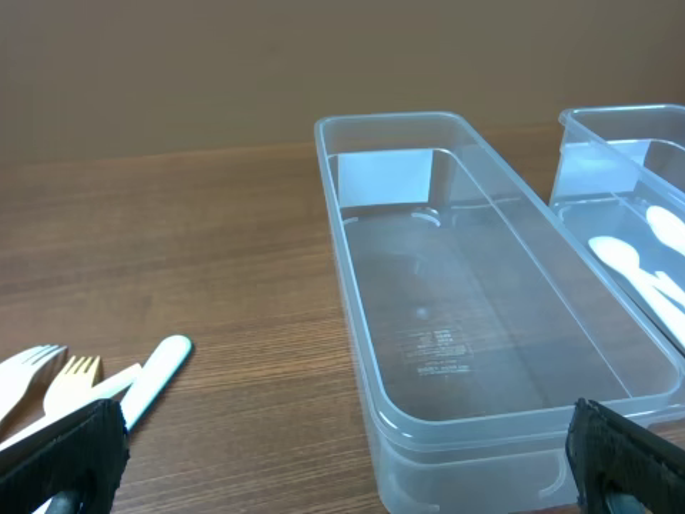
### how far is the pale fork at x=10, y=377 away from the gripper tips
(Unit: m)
0.287 meters.

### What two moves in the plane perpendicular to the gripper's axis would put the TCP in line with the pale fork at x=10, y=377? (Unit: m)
Left by 0.210 meters / down by 0.121 meters.

